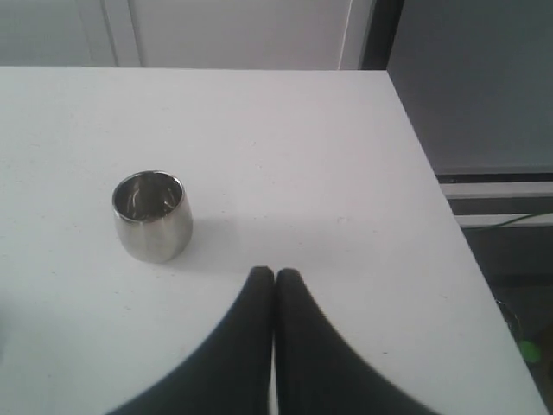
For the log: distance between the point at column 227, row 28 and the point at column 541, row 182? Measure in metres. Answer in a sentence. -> distance from the point at column 227, row 28 to the point at column 541, row 182 is roughly 1.152 m
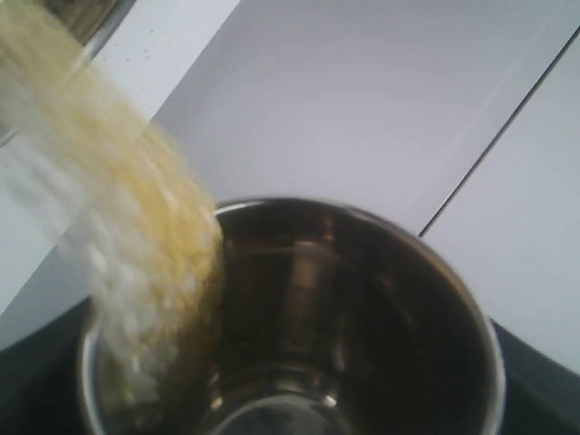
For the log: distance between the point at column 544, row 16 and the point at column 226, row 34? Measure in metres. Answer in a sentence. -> distance from the point at column 544, row 16 to the point at column 226, row 34 is roughly 0.584 m
